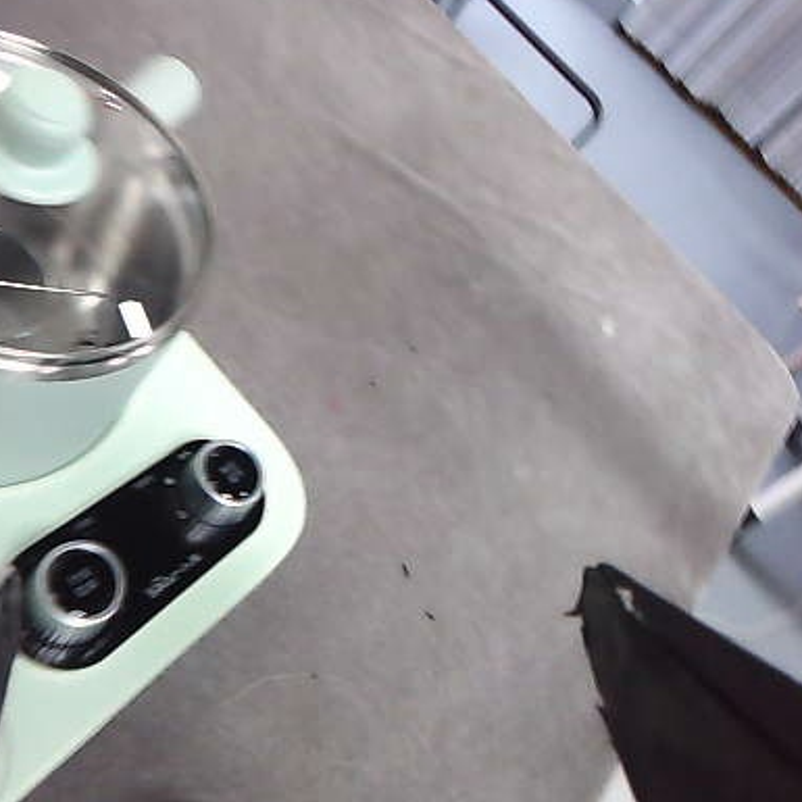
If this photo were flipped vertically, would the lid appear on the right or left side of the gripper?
Left.

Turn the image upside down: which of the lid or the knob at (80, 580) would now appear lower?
The lid.

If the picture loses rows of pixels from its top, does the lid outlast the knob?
No.

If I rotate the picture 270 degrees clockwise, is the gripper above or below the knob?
Above.

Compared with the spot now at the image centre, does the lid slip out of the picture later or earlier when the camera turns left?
Later.

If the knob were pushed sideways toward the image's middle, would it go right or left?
Right.

